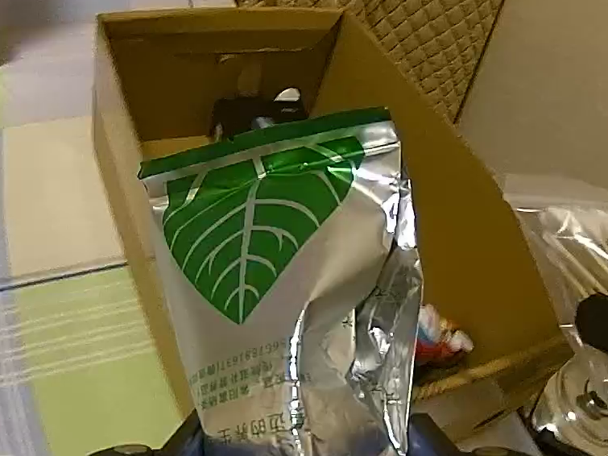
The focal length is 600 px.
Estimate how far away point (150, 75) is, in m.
0.443
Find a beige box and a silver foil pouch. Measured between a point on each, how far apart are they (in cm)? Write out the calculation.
Beige box: pixel (162, 64), depth ≈ 44.0 cm
Silver foil pouch: pixel (287, 260), depth ≈ 14.4 cm
Gap in the image plane ≈ 19.9 cm
Depth gap = 44.0 − 14.4 = 29.6 cm
Straight-line distance = √(gap in the image plane² + depth gap²) = √(19.9² + 29.6²) = 35.7 cm
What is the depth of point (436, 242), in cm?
44.0
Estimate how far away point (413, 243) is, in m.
0.159
